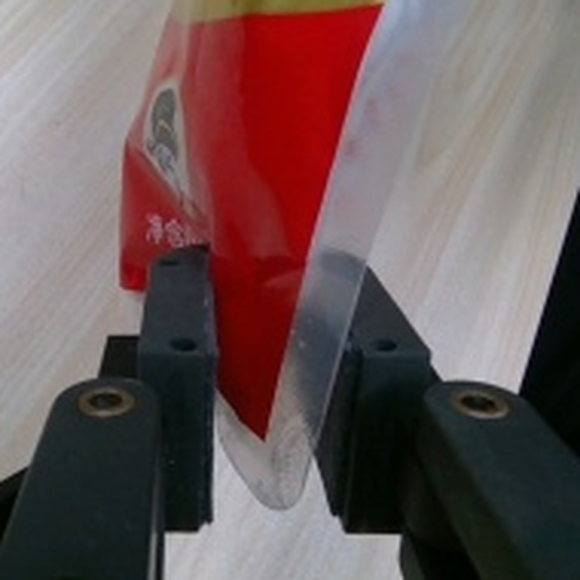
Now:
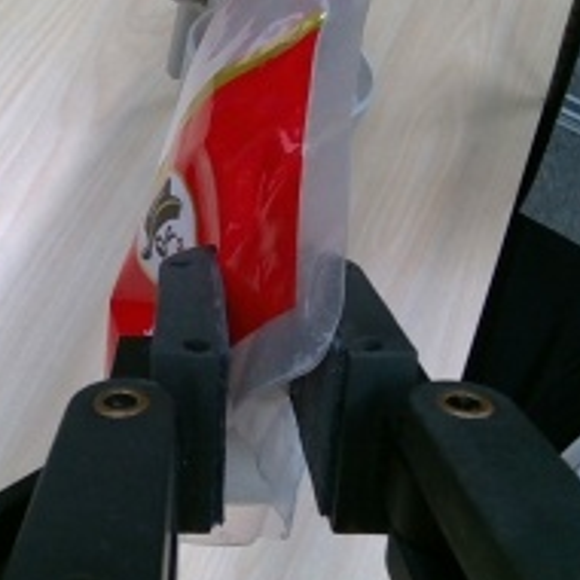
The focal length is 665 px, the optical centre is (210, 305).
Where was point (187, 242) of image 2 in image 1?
moved
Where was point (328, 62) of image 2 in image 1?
moved
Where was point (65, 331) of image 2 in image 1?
[25, 118]
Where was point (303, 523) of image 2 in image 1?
hidden
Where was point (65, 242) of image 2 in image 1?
[38, 10]
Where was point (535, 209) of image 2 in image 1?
hidden
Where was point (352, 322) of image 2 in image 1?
on the gripper
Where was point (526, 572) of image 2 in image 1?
on the gripper
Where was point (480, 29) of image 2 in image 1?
out of view
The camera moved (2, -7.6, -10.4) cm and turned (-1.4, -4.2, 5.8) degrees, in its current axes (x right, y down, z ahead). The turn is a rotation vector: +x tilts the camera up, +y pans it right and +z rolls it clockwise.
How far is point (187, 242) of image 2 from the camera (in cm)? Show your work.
Match in image 1: it moved, so can't triangulate
Depth by eye ~ 13.8 cm
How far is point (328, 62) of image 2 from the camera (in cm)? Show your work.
Match in image 1: it moved, so can't triangulate
Depth by eye ~ 10.3 cm
